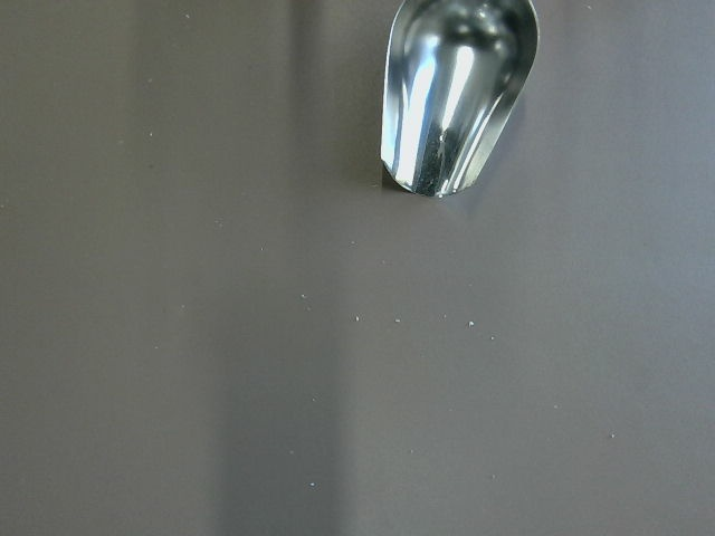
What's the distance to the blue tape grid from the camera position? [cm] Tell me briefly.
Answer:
I don't see a blue tape grid.
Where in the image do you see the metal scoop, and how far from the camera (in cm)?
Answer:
(451, 101), 35.2 centimetres
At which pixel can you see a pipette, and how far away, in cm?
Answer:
I can't spot any pipette.
